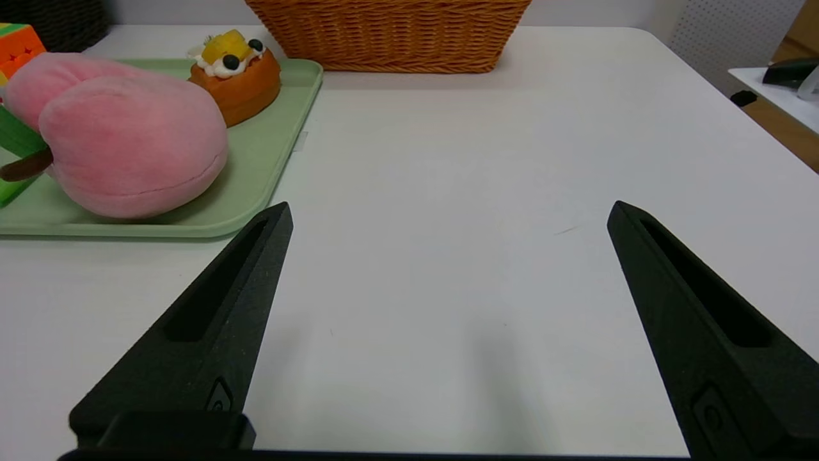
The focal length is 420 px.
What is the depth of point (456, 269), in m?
0.24
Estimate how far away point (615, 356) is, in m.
0.20
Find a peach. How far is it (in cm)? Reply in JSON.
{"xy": [121, 137], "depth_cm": 22.4}
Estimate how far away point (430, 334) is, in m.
0.21
